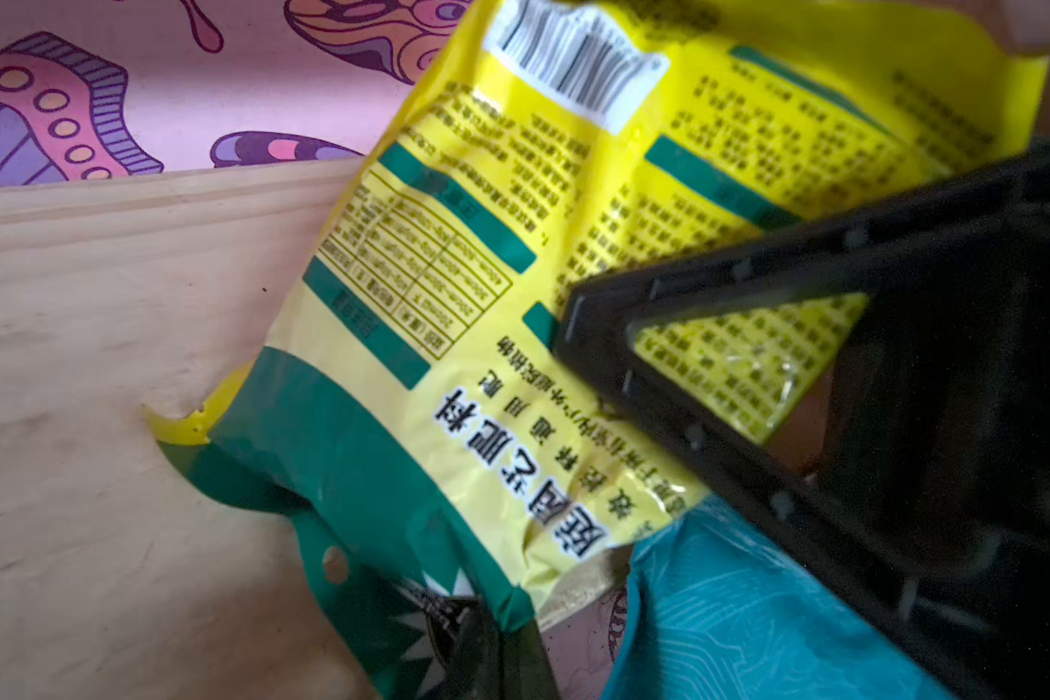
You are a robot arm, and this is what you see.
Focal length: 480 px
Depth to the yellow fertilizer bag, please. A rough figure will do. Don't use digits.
nine centimetres
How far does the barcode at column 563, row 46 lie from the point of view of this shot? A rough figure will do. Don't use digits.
nine centimetres
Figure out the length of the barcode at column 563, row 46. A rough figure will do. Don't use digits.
three centimetres
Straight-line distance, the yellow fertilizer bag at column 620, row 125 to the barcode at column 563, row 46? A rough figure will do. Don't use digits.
two centimetres
